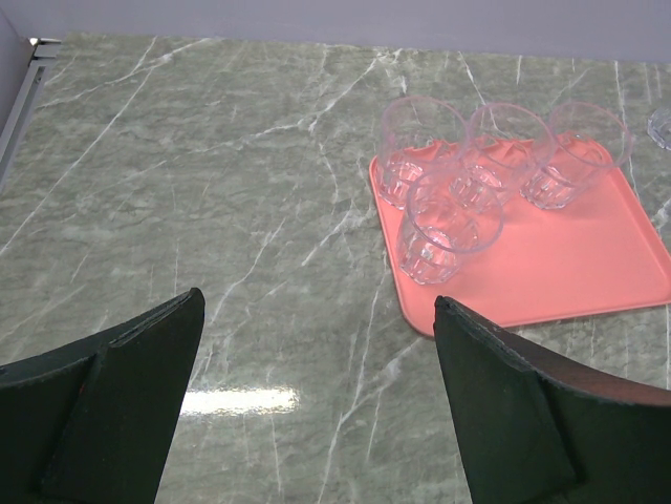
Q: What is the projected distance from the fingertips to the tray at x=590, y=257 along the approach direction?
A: 8 in
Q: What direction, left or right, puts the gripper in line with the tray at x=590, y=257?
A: Right
